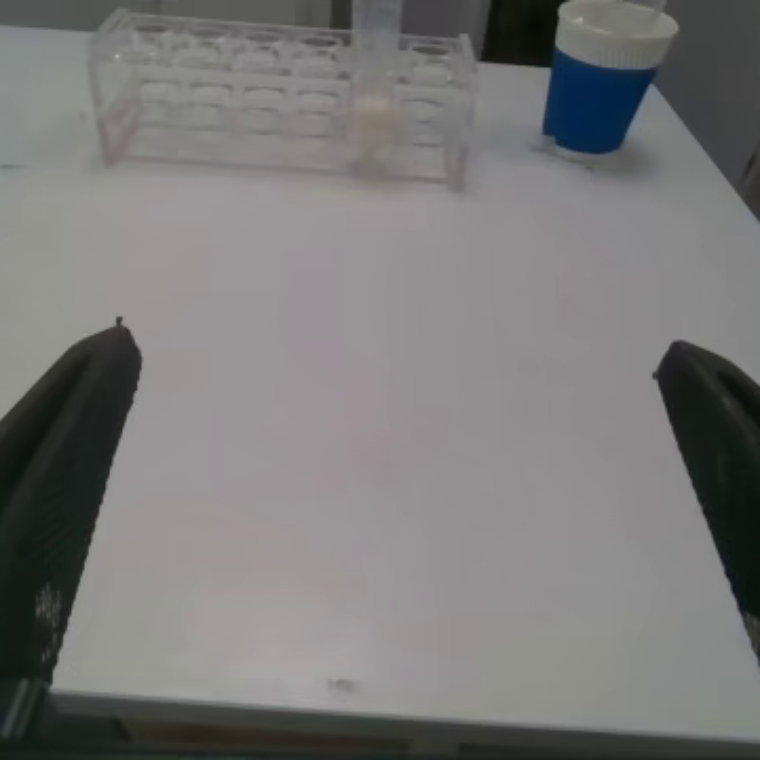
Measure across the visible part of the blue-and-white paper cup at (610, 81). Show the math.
Physical size ≈ 6.2 cm
Opposite edges: (552, 73), (646, 87)
Size in the image = sqrt((646 - 552)^2 + (87 - 73)^2) = 95 px
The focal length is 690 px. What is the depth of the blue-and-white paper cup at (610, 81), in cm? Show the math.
Depth = focal length * physical size / size in the image = 690 * 6.2 / 95 = 45.0 cm
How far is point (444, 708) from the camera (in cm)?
21.5
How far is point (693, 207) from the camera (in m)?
0.450
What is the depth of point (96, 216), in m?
0.405
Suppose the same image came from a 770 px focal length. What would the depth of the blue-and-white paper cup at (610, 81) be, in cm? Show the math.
Depth = focal length * physical size / size in the image = 770 * 6.2 / 95 = 50.3 cm
